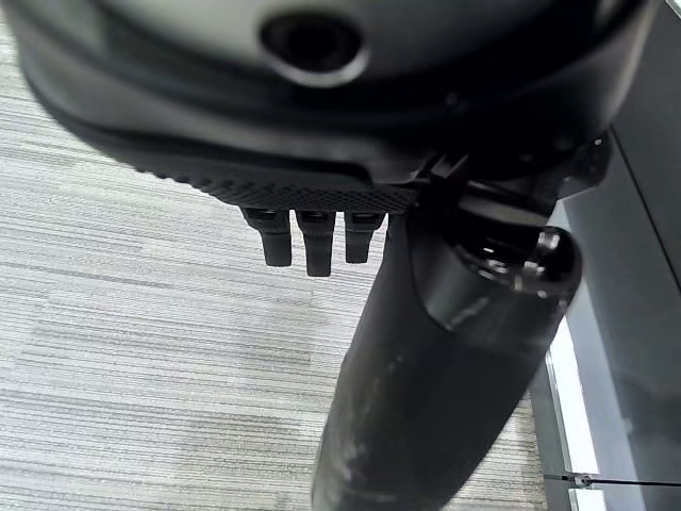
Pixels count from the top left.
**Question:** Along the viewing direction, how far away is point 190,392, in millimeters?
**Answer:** Somewhere near 465 mm.

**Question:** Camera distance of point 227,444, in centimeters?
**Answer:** The camera is 44.8 cm from point 227,444.

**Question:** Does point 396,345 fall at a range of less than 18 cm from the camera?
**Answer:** yep

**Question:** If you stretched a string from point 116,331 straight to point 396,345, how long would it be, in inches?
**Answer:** Estimated: 21.6 in.

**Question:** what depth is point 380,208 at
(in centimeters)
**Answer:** It's about 7.6 cm away.

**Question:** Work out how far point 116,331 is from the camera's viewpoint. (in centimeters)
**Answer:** Somewhere near 47.8 cm.

